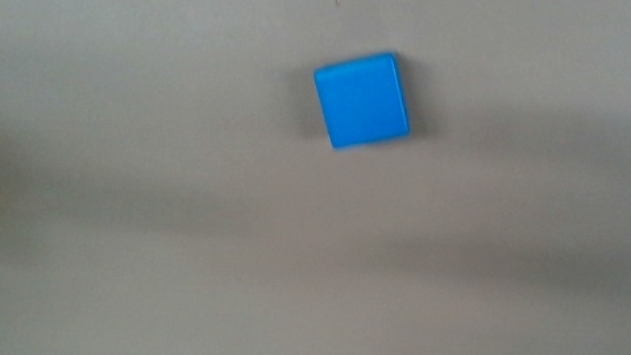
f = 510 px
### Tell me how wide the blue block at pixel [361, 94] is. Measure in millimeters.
about 50 millimeters

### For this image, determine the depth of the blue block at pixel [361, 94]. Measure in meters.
about 0.309 meters

